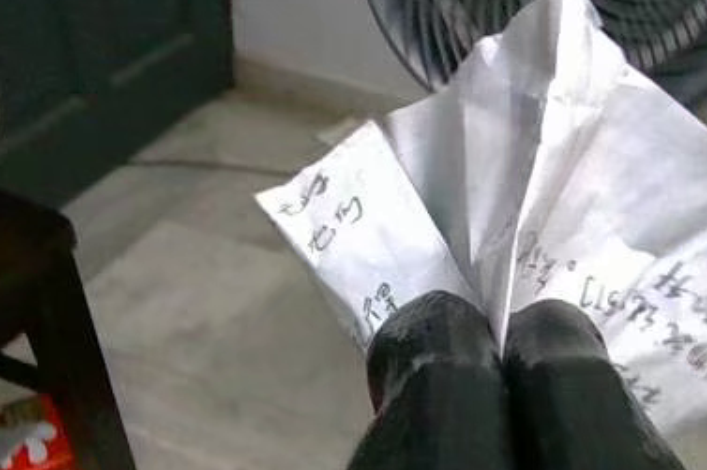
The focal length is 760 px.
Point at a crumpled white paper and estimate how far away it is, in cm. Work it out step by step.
Position in the image: (559, 199)
Edge pixels: (457, 80), (696, 418)
Size in pixels = √((696 − 457)² + (418 − 80)²) = 414 px
Actual size ≈ 6.5 cm
Depth = focal length × actual size / size in pixels = 760 × 6.5 / 414 = 11.9 cm
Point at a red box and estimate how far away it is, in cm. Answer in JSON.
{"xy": [6, 469], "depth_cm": 79.1}
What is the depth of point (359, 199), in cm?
11.9
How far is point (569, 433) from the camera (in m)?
0.067
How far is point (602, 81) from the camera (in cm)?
11.2
